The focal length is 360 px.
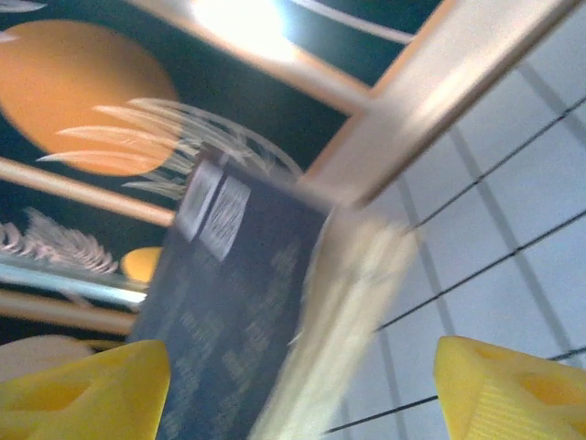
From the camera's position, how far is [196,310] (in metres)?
0.136

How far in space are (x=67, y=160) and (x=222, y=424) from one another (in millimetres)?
551

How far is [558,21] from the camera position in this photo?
38.6cm

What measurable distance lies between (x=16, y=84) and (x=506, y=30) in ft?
1.930

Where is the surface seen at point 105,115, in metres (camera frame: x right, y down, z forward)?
(-0.249, -0.145, 0.477)

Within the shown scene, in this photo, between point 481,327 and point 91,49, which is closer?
point 481,327

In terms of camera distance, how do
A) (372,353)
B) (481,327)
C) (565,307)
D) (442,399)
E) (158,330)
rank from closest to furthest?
(442,399) < (158,330) < (565,307) < (481,327) < (372,353)

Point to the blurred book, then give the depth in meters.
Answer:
(229, 321), 0.117 meters

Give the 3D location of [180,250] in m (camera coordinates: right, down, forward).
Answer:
(-0.050, 0.012, 0.162)

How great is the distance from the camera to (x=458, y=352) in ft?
0.263

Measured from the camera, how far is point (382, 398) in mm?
444

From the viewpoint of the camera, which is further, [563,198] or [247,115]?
[247,115]

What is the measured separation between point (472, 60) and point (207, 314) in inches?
18.04

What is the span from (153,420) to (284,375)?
3.3 centimetres

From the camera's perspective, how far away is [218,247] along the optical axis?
135mm

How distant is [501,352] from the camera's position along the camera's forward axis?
78 mm

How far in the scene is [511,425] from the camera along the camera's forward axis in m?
0.062

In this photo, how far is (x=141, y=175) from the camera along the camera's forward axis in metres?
0.562
